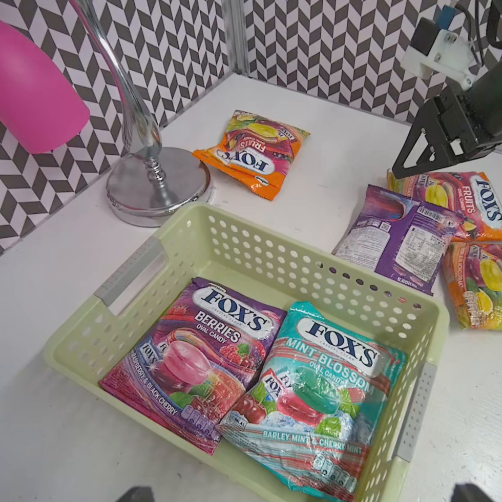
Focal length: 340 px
How far to the side of the end effector does the purple candy bag @ (401, 232) lie?
Right 159 mm

What's the forward offset of the purple candy bag @ (401, 232) from the fingertips along the tool axis?
376 mm

how much to nudge the hand left or right for the basket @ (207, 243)
Left 93 mm

Determine the axial distance between the fingertips and the basket.
352 mm

